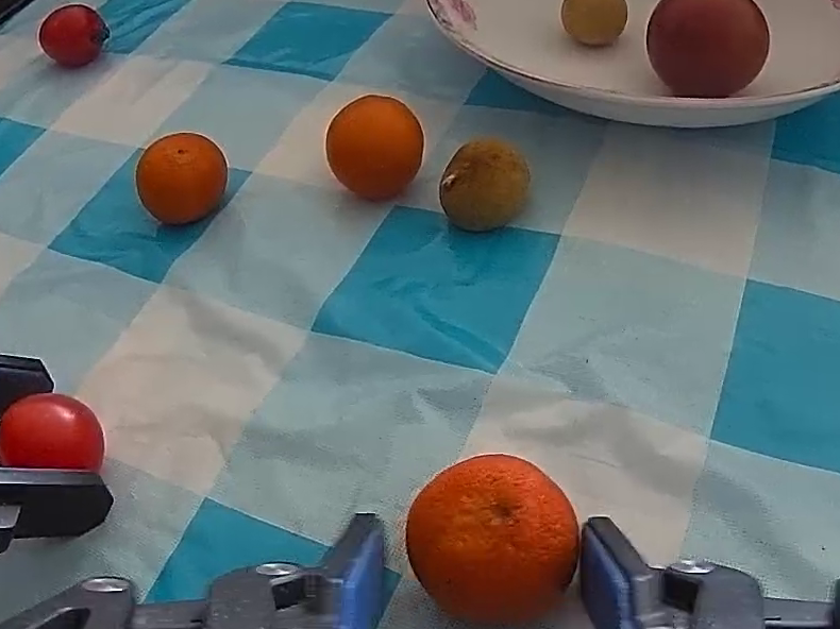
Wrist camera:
From this photo, how wide is the orange? Roughly 3.0 centimeters
How far does the camera sit from the orange? Roughly 12.5 centimeters
